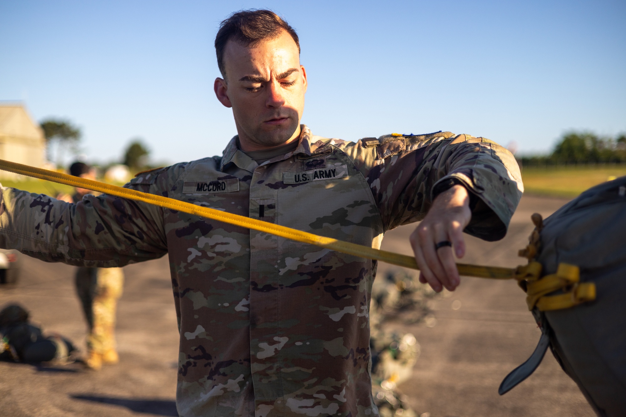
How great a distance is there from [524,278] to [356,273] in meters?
0.69

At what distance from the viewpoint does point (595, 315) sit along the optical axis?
1126 mm

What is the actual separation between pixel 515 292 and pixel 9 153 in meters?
36.2

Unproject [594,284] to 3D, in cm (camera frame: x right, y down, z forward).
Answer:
(68, 18, 113)

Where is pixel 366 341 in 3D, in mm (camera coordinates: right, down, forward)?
(216, 543, 1896)

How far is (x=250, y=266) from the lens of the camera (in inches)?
71.6

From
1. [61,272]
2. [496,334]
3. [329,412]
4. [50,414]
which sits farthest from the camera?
[61,272]

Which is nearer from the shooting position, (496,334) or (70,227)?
(70,227)

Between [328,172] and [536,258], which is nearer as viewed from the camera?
[536,258]

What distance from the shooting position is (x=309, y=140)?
6.59 feet

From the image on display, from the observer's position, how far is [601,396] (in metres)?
1.13

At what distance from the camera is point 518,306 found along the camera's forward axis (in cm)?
805

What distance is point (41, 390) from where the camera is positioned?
4.82 meters

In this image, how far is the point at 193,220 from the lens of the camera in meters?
1.93

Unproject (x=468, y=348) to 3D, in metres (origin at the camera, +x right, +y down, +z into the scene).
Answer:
(2.08, 1.88, 6.25)

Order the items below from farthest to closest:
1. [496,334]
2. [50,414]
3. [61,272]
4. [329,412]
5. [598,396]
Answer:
1. [61,272]
2. [496,334]
3. [50,414]
4. [329,412]
5. [598,396]

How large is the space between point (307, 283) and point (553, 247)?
2.90 ft

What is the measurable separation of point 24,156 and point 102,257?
4100cm

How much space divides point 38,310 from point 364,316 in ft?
25.1

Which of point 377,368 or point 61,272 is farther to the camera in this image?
point 61,272

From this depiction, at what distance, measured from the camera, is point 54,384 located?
5.00 meters

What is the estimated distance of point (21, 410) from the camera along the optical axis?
432 cm

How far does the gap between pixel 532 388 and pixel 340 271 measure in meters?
4.31
